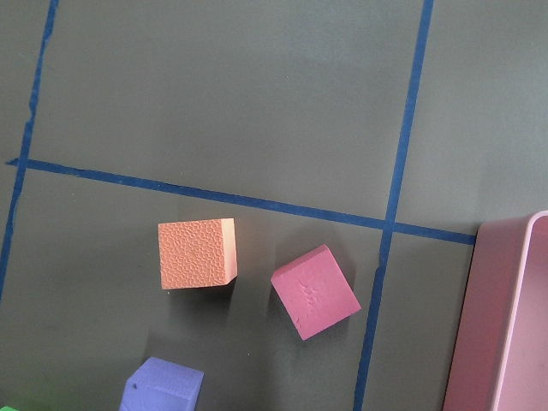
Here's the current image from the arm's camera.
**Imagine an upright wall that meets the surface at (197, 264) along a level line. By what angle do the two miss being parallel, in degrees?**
About 89 degrees

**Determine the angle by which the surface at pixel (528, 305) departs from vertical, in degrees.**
About 90 degrees

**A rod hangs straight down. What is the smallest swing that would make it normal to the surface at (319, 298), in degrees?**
About 1 degree

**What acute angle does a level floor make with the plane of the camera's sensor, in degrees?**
About 4 degrees

